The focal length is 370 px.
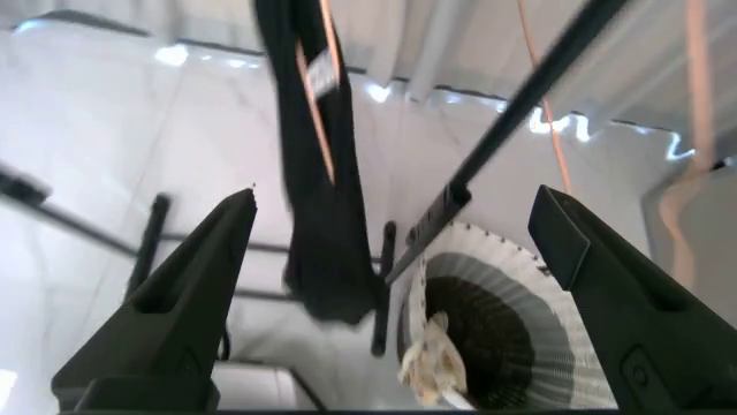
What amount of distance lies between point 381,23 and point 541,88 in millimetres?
1043

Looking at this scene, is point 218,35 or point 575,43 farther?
point 218,35

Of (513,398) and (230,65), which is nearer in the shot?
(513,398)

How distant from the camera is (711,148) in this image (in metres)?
1.381

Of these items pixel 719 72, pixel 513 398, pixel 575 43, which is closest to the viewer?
pixel 575 43

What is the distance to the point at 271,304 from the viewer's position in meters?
1.104

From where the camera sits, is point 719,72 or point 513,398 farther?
point 719,72

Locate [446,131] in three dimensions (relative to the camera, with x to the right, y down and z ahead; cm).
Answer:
(29.6, -28.4, 136.9)

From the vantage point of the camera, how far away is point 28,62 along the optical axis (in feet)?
4.274

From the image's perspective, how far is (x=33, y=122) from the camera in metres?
1.232

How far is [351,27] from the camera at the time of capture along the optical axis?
4.125 ft

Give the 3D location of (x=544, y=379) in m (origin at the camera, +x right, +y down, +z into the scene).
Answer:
(0.439, 0.418, 0.910)

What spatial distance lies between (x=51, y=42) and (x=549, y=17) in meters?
1.702

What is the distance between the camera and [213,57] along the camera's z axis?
137.8cm

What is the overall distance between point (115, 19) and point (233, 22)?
443mm

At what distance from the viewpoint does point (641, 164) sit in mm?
1412

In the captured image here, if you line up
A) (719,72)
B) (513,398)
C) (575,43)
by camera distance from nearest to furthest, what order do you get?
(575,43) → (513,398) → (719,72)

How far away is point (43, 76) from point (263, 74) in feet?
2.485

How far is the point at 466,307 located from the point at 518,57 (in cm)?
83.5

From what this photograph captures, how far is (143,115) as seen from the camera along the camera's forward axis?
1.281 meters

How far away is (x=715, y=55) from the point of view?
1100 mm

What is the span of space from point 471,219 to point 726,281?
726 millimetres

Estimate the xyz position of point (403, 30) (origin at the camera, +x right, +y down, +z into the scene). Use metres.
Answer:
(0.120, -0.563, 1.168)
